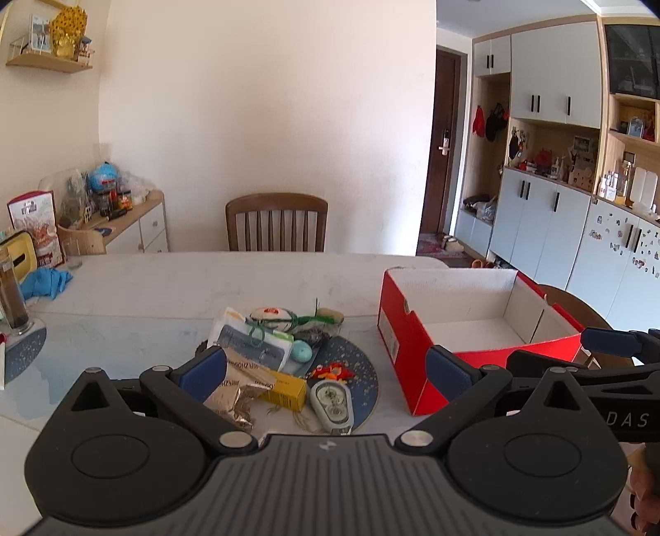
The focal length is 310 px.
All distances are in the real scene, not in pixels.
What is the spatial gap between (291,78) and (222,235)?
0.805 m

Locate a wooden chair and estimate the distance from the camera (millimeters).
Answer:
[277, 202], 1323 millimeters

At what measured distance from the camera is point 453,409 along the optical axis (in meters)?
0.069

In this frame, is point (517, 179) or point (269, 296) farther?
point (517, 179)

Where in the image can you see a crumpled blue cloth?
[43, 283]

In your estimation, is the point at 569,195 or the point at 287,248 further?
the point at 569,195

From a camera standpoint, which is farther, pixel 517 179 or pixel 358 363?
pixel 517 179

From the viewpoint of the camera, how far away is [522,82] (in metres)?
1.802

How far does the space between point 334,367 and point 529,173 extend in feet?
8.145

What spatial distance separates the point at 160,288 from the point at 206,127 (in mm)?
920

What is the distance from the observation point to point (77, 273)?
62.5 cm

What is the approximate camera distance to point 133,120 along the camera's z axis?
1.093 metres

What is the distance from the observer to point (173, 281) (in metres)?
0.630

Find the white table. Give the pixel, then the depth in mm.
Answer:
(206,280), 644 mm

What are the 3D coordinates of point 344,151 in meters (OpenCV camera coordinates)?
(0.079, -0.568, 1.343)

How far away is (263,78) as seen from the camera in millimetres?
1135

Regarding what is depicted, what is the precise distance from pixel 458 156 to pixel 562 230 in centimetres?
152.5

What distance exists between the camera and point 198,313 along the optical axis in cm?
53.7

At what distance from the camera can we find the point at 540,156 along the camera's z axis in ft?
6.908

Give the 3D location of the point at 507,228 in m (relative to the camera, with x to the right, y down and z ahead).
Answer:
(1.572, -0.404, 2.345)
